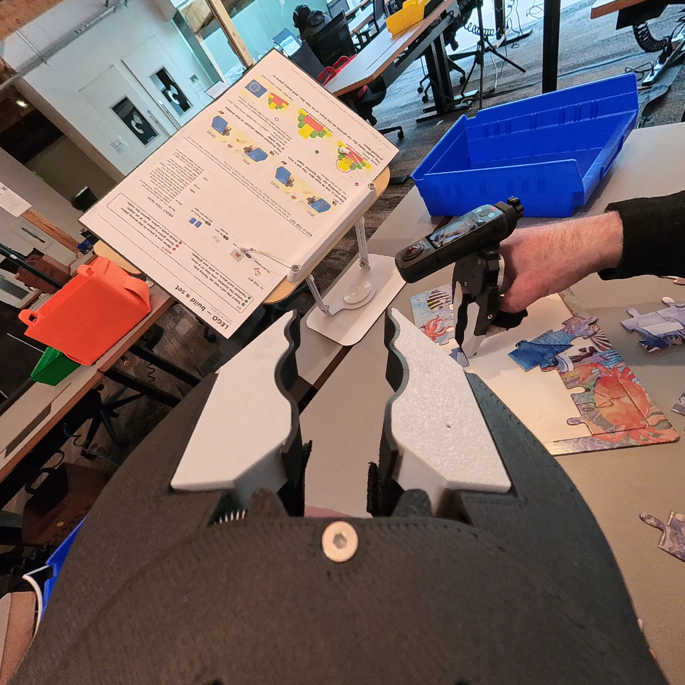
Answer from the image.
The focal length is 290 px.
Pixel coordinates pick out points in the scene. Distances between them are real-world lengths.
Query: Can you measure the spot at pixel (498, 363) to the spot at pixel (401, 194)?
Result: Roughly 2277 mm
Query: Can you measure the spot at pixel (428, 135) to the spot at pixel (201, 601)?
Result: Roughly 3338 mm
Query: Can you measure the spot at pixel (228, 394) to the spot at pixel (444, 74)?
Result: Roughly 3480 mm
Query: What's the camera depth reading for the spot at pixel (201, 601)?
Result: Roughly 43 mm
